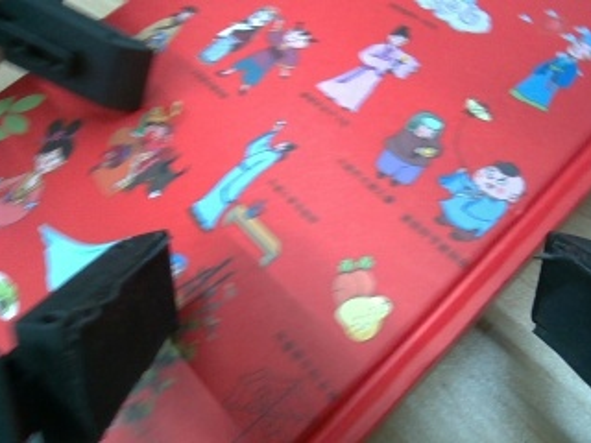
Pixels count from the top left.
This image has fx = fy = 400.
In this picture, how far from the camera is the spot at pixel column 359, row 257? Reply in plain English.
The estimated depth of the spot at pixel column 359, row 257 from the camera is 0.087m.
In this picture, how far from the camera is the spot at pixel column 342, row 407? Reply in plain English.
The estimated depth of the spot at pixel column 342, row 407 from the camera is 0.076m.
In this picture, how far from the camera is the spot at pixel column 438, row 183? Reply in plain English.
The estimated depth of the spot at pixel column 438, row 183 from the camera is 0.091m.
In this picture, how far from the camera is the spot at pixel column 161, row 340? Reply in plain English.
The estimated depth of the spot at pixel column 161, row 340 from the camera is 0.080m.
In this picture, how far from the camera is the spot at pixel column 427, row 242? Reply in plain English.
The estimated depth of the spot at pixel column 427, row 242 from the camera is 0.085m.
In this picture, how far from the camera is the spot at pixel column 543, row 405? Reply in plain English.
The estimated depth of the spot at pixel column 543, row 405 from the camera is 0.104m.
